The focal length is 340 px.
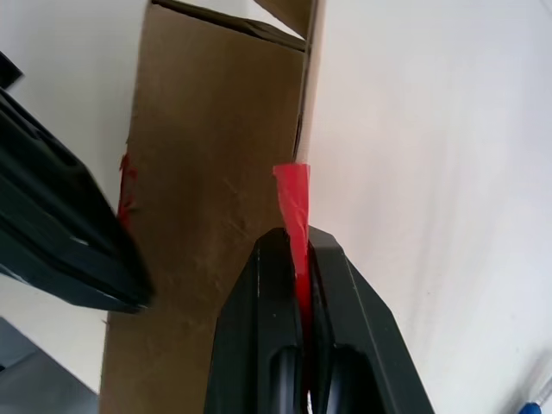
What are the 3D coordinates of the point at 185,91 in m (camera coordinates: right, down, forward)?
(-0.027, -0.037, 0.108)

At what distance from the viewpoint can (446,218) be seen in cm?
24.7

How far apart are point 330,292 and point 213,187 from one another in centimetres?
5.8

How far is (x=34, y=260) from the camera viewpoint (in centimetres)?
8.2

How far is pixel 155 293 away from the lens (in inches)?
4.34

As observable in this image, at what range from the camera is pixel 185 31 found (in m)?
0.107

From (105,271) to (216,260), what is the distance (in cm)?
3.2

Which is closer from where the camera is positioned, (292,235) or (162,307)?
(292,235)

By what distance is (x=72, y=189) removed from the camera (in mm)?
90

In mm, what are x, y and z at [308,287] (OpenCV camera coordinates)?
(8, 16, 67)

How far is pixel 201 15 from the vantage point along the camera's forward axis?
0.106 m

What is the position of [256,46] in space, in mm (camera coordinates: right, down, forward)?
(-4, -47, 99)

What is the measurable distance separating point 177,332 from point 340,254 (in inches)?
2.61

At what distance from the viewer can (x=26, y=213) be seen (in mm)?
81

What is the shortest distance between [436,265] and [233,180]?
204 mm

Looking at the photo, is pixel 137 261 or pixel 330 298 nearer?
pixel 330 298

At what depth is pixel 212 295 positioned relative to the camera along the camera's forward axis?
0.107 m

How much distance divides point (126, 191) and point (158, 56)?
46 mm

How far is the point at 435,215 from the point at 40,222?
9.53 inches

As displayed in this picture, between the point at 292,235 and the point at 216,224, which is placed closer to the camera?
the point at 292,235

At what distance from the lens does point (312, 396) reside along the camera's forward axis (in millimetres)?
62
